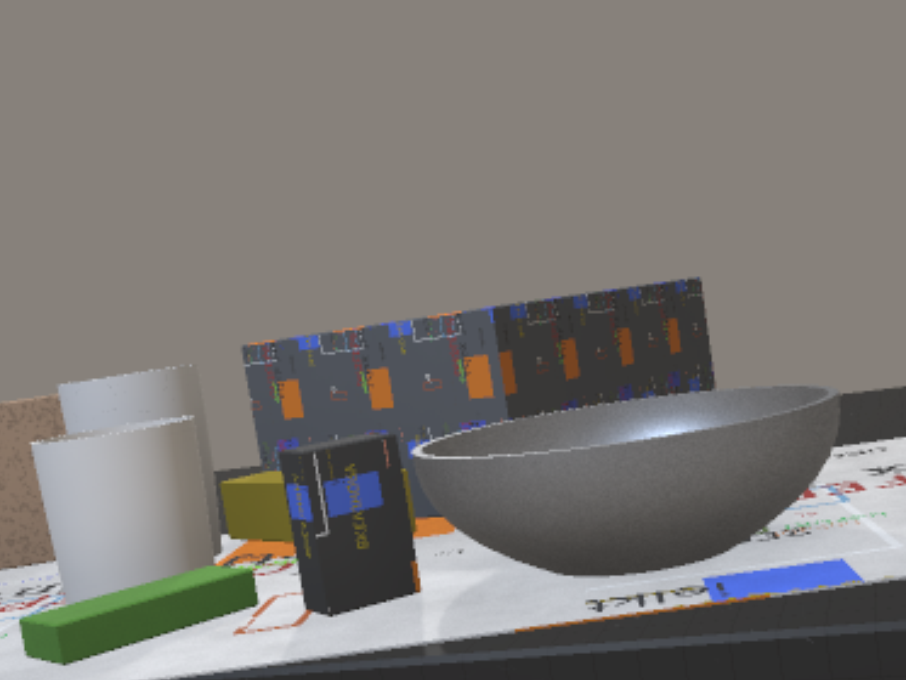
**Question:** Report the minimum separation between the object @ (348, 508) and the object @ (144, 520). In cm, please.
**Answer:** 8.4 cm

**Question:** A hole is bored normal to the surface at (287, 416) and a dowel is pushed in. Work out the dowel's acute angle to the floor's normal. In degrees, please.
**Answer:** 90 degrees

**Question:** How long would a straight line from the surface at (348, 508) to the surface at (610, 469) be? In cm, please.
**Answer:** 10.6 cm

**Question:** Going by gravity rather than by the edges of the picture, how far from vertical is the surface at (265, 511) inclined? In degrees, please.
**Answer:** 0 degrees

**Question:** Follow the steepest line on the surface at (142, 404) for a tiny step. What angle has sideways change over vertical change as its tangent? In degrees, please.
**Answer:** 1 degree

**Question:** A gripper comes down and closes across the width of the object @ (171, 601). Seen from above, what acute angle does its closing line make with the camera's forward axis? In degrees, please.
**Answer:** 41 degrees

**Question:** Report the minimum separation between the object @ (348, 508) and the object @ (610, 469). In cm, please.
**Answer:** 0.5 cm

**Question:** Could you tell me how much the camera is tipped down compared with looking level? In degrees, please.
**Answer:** 1 degree

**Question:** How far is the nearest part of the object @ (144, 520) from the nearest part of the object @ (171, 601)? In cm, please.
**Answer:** 2.3 cm

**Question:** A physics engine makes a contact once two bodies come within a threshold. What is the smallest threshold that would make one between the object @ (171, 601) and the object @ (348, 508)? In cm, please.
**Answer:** 3.1 cm

